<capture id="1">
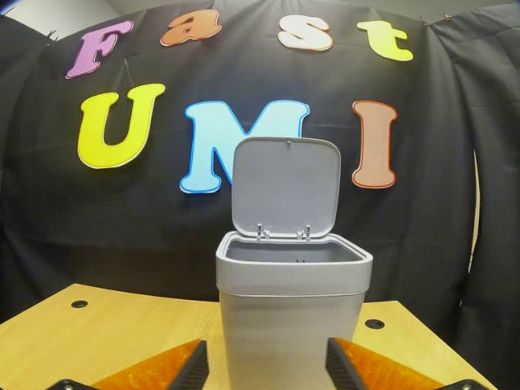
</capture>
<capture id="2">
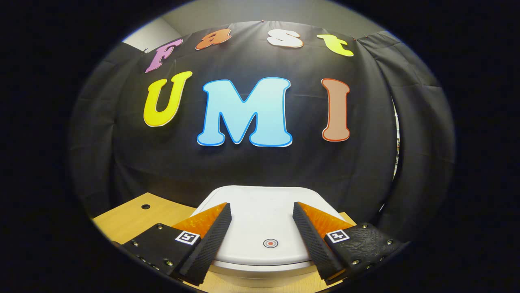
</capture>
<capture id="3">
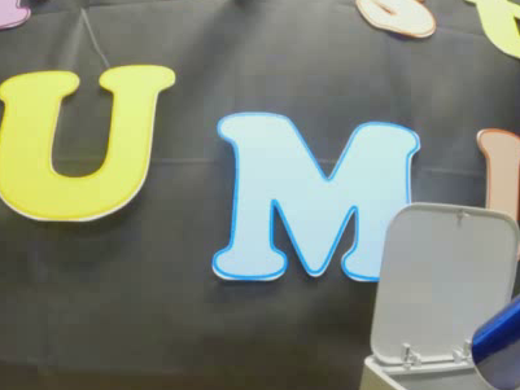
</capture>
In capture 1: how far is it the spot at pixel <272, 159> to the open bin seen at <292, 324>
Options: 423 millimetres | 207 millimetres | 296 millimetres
296 millimetres
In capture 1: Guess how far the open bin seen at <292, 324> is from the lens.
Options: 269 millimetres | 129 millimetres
269 millimetres
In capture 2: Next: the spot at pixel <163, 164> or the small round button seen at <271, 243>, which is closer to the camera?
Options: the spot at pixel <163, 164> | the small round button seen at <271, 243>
the small round button seen at <271, 243>
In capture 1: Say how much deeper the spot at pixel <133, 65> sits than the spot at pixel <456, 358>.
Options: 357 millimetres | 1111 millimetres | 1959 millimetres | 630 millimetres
357 millimetres
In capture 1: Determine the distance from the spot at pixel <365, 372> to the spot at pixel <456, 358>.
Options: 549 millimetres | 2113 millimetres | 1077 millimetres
549 millimetres
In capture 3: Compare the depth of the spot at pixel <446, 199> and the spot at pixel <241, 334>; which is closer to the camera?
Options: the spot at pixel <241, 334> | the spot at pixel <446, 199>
the spot at pixel <241, 334>
